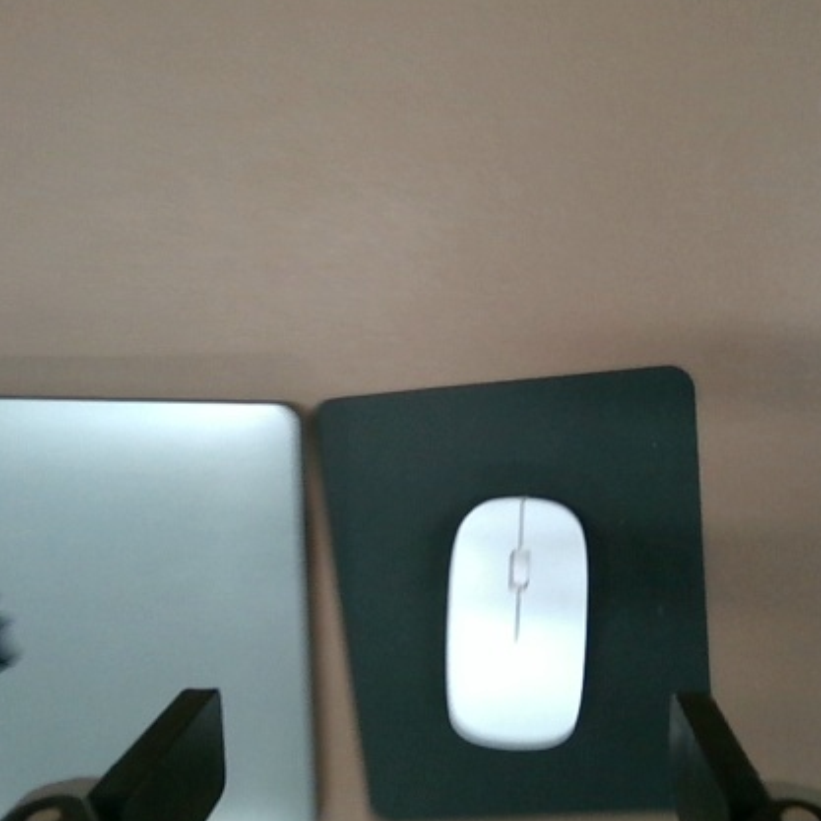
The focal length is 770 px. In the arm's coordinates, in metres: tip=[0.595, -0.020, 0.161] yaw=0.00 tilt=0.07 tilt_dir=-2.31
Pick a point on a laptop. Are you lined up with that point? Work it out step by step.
Laptop: at (75, 562)
Going straight down, the gripper lands at: (488, 539)
Offset right in the picture ≈ -0.182 m
Offset up in the picture ≈ -0.011 m
Picture right, in the arm's axes = (cos(yaw), sin(yaw)) = (cos(0.00), sin(0.00)) = (1.000, 0.000)
Picture up, in the arm's axes = (-sin(yaw), cos(yaw)) = (0.000, 1.000)
Move = offset right × picture right + offset up × picture up = -0.182 × (1.000, 0.000) + (-0.011) × (0.000, 1.000) = (-0.182, -0.011) m
New position = tip + move = (0.595, -0.020) + (-0.182, -0.011) = (0.413, -0.031) m
Length of the move = √((-0.182)² + (-0.011)²) = 0.182 m
Lined up (within 0.02 m)? 0.182 ≥ 0.02, so no
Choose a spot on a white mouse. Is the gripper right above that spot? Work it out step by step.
White mouse: at (520, 558)
Going straight down, the gripper lands at: (488, 539)
Offset right in the picture ≈ 0.014 m
Offset up in the picture ≈ -0.008 m
Picture right, in the arm's axes = (cos(yaw), sin(yaw)) = (cos(0.00), sin(0.00)) = (1.000, 0.000)
Picture up, in the arm's axes = (-sin(yaw), cos(yaw)) = (0.000, 1.000)
Move = offset right × picture right + offset up × picture up = 0.014 × (1.000, 0.000) + (-0.008) × (0.000, 1.000) = (0.014, -0.008) m
New position = tip + move = (0.595, -0.020) + (0.014, -0.008) = (0.609, -0.028) m
Length of the move = √(0.014² + (-0.008)²) = 0.016 m
Lined up (within 0.02 m)? 0.016 < 0.02, so yes
